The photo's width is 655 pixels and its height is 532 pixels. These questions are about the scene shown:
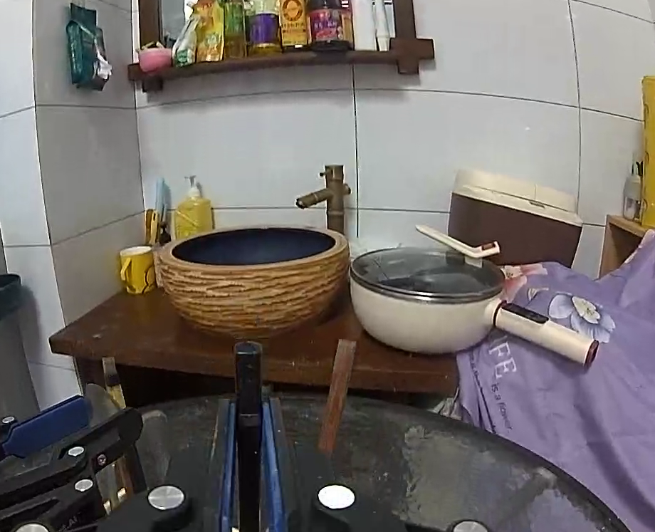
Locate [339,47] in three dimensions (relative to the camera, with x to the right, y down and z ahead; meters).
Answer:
(0.044, -0.488, 0.899)

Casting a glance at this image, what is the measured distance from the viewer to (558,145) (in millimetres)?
991

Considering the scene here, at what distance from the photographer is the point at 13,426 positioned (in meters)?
0.164

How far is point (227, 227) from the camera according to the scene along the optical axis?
3.782ft

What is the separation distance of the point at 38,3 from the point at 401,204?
0.972m

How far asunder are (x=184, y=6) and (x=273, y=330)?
912 mm

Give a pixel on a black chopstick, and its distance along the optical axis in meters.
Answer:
(246, 364), 0.119 meters

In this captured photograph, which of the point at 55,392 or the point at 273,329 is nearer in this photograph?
the point at 273,329

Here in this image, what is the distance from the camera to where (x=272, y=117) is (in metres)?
1.064

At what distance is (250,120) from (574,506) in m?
1.053

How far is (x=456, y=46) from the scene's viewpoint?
0.962m

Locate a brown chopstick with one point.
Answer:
[334,399]

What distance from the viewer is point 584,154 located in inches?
38.80

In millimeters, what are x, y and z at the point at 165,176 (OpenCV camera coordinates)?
(-439, -253, 1136)

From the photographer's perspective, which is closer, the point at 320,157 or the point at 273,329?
the point at 273,329

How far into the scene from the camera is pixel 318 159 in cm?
108.3

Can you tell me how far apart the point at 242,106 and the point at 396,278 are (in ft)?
2.086

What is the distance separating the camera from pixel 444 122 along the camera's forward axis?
3.345 ft

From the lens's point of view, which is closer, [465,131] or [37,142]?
[37,142]
